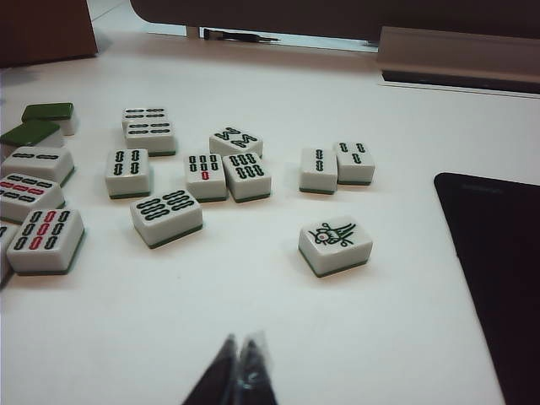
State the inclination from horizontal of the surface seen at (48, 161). 1 degree.
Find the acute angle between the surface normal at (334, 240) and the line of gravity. 1 degree.
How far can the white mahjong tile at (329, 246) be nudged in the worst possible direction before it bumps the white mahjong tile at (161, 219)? 7.6 centimeters.
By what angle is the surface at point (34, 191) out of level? 1 degree.
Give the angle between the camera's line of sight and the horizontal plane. 38 degrees.
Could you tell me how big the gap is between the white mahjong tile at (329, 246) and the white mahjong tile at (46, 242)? 15.4 centimeters.
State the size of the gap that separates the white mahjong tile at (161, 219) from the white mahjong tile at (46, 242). 3.3 centimeters.
